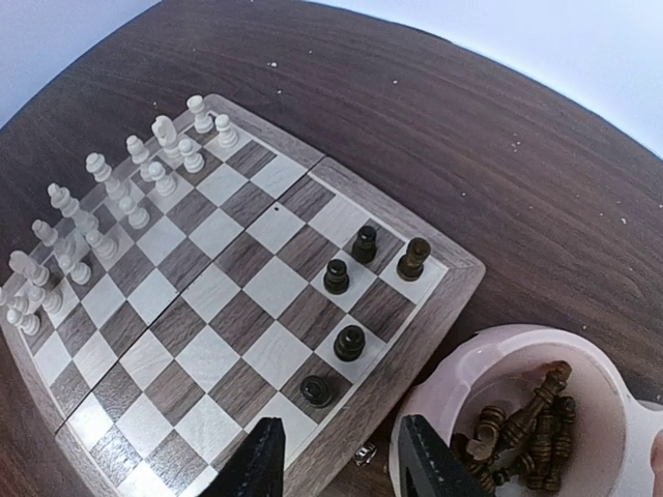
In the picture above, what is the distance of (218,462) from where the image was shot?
0.16 metres

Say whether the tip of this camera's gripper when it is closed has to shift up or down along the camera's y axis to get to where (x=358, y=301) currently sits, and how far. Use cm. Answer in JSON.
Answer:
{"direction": "up", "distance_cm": 2.1}

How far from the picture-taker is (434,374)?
0.19 m

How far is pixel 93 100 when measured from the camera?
13.70 inches

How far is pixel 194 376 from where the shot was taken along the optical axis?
0.19 metres

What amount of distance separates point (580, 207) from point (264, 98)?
1.078 feet

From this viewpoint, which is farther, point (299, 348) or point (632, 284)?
point (632, 284)

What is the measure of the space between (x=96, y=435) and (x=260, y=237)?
17.4 cm

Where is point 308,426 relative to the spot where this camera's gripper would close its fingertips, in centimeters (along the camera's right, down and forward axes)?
(-1.7, 4.5, 8.4)

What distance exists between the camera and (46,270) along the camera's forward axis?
0.21m

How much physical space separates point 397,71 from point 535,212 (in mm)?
213

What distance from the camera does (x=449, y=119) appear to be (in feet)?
1.05

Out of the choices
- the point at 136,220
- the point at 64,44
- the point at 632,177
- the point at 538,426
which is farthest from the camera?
the point at 64,44

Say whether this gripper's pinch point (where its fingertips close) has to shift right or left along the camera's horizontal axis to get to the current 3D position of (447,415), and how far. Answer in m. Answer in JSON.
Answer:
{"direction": "right", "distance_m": 0.053}

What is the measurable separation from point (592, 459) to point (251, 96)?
1.394 ft

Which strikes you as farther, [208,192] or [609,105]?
[609,105]

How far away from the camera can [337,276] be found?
0.19 meters

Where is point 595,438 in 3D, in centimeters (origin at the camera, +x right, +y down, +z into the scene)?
(16.8, 12.5, 16.1)

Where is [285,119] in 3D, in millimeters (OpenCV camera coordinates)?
(-48, -119, 316)

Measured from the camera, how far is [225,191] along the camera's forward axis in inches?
9.72

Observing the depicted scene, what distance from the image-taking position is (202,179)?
0.826 ft

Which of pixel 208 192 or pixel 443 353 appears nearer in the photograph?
pixel 443 353

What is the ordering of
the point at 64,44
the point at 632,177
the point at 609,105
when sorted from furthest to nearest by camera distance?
the point at 64,44, the point at 609,105, the point at 632,177

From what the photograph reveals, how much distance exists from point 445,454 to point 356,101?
322 mm

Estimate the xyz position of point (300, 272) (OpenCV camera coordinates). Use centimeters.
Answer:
(-2.2, 1.7, 21.8)

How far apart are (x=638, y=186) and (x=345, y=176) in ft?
1.12

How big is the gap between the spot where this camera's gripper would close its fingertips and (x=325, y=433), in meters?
0.10
